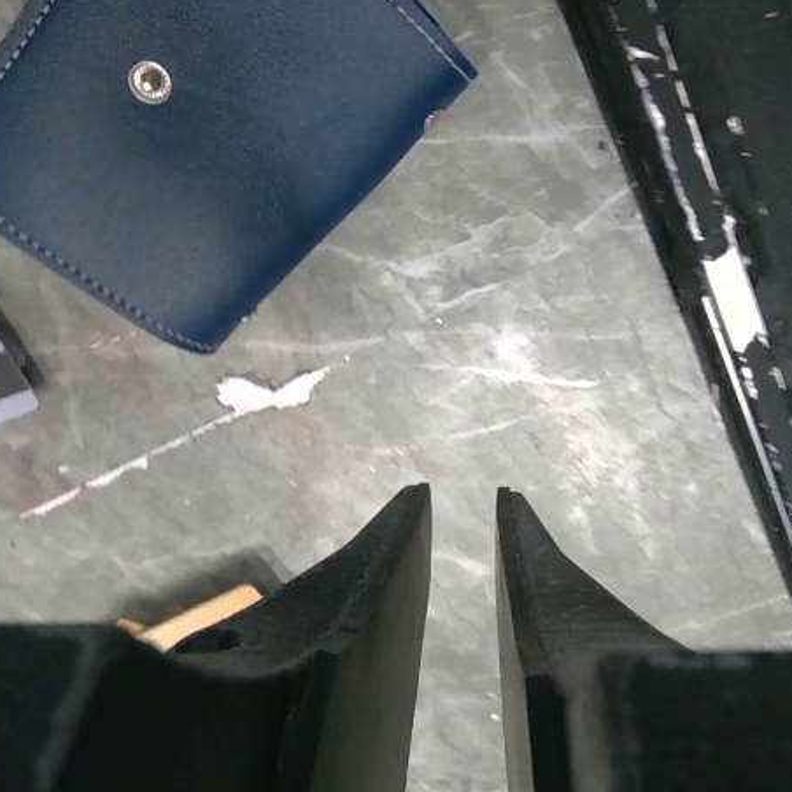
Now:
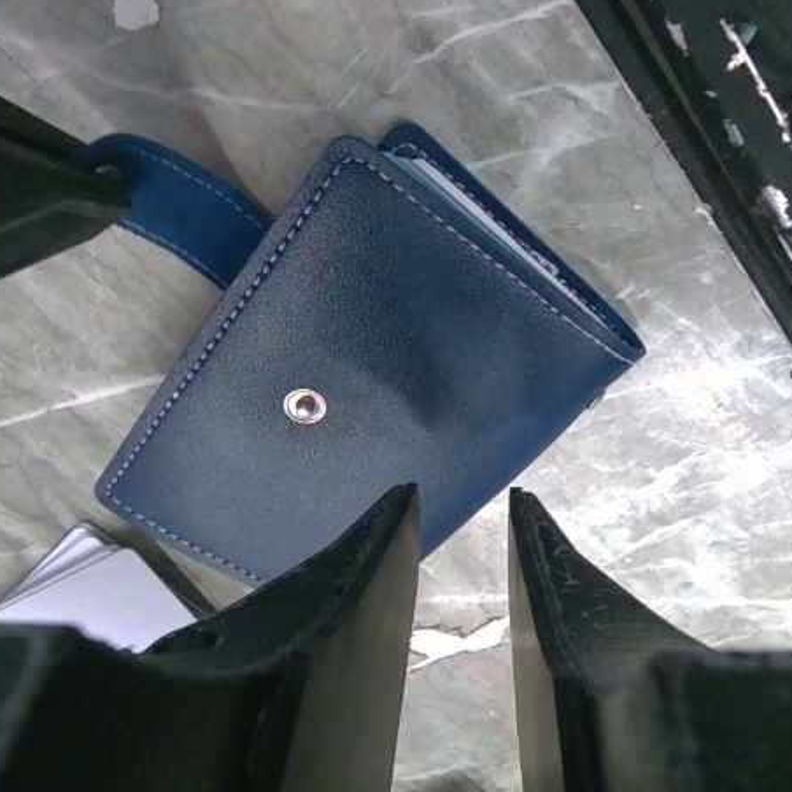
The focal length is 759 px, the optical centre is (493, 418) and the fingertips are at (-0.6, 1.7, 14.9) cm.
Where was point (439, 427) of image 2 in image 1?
[279, 128]
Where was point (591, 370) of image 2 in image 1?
[428, 84]
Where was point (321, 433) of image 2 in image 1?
[165, 117]
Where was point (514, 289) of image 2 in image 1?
out of view
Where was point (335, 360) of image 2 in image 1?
[182, 29]
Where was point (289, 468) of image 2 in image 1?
[132, 156]
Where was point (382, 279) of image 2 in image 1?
out of view
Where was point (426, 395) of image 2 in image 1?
[269, 85]
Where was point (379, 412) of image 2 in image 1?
[223, 98]
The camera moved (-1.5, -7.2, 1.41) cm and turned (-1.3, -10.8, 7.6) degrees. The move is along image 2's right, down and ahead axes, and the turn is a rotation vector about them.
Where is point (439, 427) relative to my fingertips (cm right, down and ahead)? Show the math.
Same point in image 1: (279, 128)
Lens distortion: small
Corrected for the turn = (279, 128) rotated by (1.3, 10.8, -7.6) degrees = (390, 140)
Shift in y = 140 - 427 = -287 px
Pixels from centre = 140 - 418 = -278 px
Depth = (focal length * move down - pixels from centre * move ahead) / shift = (759 * (-7.2) - (-278) * 1.41) / (-287) = (-5464.8 - (-391.98)) / (-287) = -5072.82 / (-287) = 17.7 cm
Right of the camera = (x - centre x) * depth / focal length = (439 - 493) * 17.7 / 759 = -1.3 cm
Down from the camera = (y - centre y) * depth / focal length = (427 - 418) * 17.7 / 759 = 0.2 cm
Offset = (right, down, depth) - fingertips = (-1.3, 0.2, 17.7) - (-0.6, 1.7, 14.9) = (-0.7, -1.5, 2.8) cm
If I closed now, would that point be between the fingertips? no
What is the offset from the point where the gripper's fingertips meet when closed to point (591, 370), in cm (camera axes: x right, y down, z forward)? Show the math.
Same point in image 1: (428, 84)
Lens distortion: small
Corrected for the turn = (428, 84) rotated by (1.3, 10.8, -7.6) degrees = (526, 67)
Shift in y = 67 - 370 = -303 px
Pixels from centre = 67 - 418 = -351 px
Depth = (focal length * move down - pixels from centre * move ahead) / shift = (759 * (-7.2) - (-351) * 1.41) / (-303) = (-5464.8 - (-494.91)) / (-303) = -4969.89 / (-303) = 16.4 cm
Right of the camera = (x - centre x) * depth / focal length = (591 - 493) * 16.4 / 759 = 2.1 cm
Down from the camera = (y - centre y) * depth / focal length = (370 - 418) * 16.4 / 759 = -1.0 cm
Offset = (right, down, depth) - fingertips = (2.1, -1.0, 16.4) - (-0.6, 1.7, 14.9) = (2.7, -2.7, 1.5) cm
If I closed now, would that point be between the fingertips? no
